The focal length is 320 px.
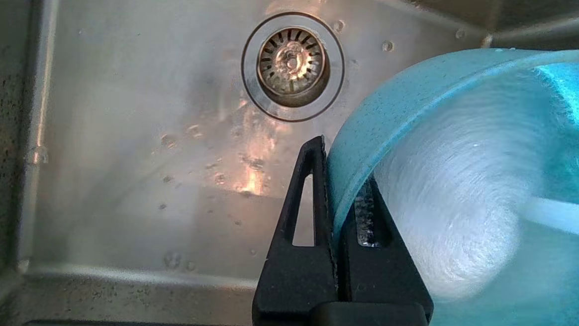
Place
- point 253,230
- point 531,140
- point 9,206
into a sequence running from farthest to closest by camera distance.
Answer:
point 253,230 > point 9,206 > point 531,140

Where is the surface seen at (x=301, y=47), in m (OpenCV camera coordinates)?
(0.014, -0.124, 0.346)

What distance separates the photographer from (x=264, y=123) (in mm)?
360

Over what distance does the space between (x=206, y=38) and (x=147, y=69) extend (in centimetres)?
6.5

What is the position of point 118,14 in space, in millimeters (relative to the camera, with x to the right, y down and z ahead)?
(-156, -135, 295)

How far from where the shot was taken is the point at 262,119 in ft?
1.176

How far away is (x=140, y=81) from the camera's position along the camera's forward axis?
0.315 meters

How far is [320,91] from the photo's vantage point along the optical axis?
365 mm

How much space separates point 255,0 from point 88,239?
302 millimetres

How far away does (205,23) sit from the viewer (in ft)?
1.038

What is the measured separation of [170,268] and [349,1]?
35.7 cm

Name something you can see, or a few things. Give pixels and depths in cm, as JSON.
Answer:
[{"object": "teal bowl", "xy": [473, 179], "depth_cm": 14.9}]

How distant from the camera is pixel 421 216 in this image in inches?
6.00

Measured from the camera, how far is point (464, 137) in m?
0.141

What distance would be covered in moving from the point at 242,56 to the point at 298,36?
6.3cm

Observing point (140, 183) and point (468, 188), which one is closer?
point (468, 188)

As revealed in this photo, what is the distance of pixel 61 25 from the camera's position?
285 mm
